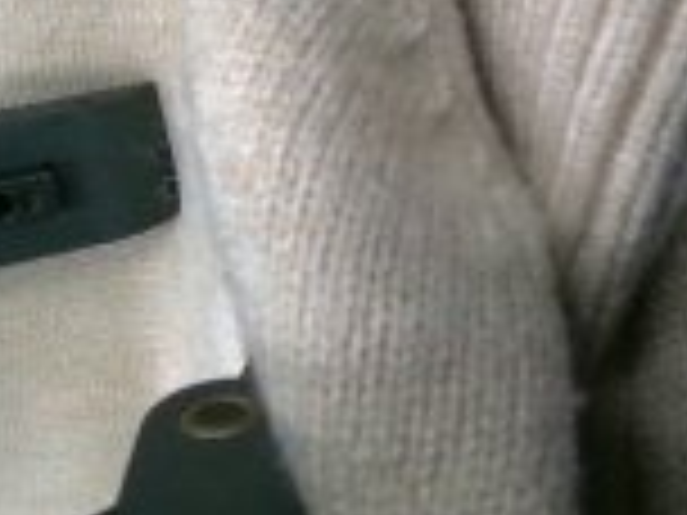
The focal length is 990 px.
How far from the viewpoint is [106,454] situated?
0.17 metres

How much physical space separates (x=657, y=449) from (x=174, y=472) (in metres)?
0.04

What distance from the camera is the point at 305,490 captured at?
67 millimetres

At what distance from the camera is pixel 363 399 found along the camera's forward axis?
0.06 meters

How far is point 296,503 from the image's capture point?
2.66 inches

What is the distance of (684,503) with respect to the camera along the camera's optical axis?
0.07m

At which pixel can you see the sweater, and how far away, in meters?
[616,42], 0.062 meters

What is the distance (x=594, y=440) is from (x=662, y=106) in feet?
0.09

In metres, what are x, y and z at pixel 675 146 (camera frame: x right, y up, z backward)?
(0.022, 0.007, -0.063)

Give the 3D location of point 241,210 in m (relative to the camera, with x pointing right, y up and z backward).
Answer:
(-0.006, 0.003, -0.067)

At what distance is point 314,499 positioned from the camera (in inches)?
2.60

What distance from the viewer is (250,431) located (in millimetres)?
75

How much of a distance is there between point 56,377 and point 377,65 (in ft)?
0.40

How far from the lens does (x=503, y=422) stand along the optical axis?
62mm

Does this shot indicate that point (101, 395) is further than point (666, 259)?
Yes

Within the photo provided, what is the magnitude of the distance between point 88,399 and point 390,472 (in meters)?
0.12

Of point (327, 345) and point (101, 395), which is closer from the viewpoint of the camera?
point (327, 345)
